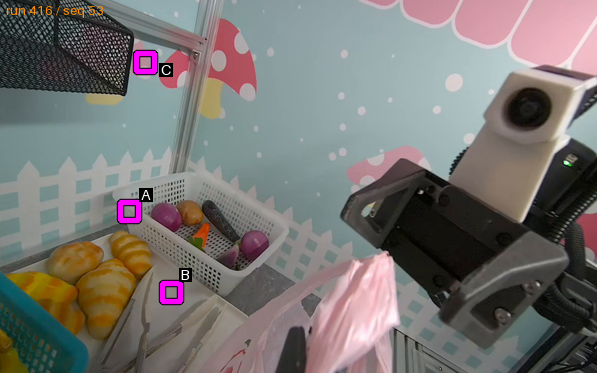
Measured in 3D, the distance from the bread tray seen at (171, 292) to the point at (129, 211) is 18.7 centimetres.
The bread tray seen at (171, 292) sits 51.9 centimetres from the camera.
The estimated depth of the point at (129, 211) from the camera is 56.1 centimetres.
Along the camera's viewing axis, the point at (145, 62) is 58.4 centimetres out.
